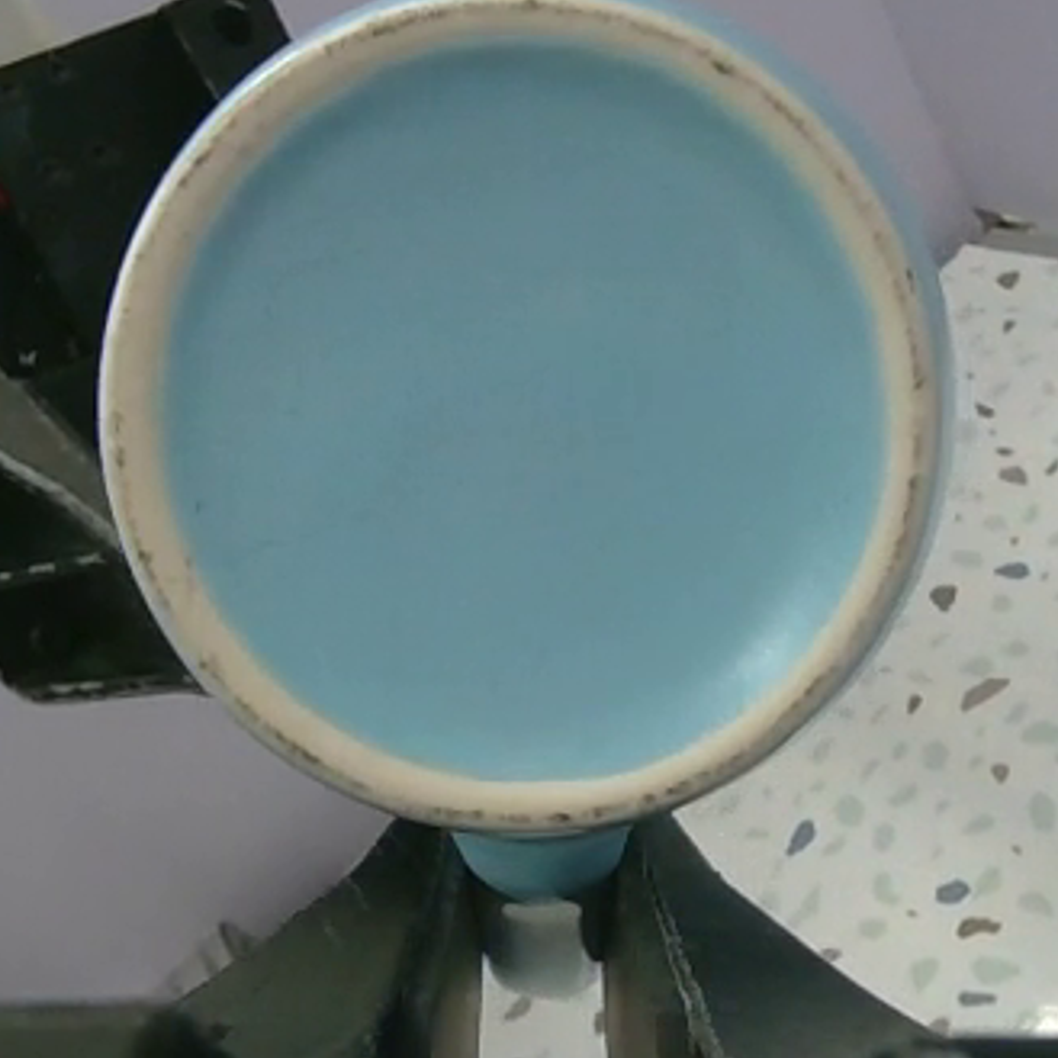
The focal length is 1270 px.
Q: How wide is the light blue mug at <525, 355>, so I know how far to open the claw? (Unit: inches) Tell me briefly.
A: 2.2 in or so.
Q: Say the depth of the light blue mug at <525, 355>. (Unit: inches) Tell me briefly.
A: 3.3 in, roughly.
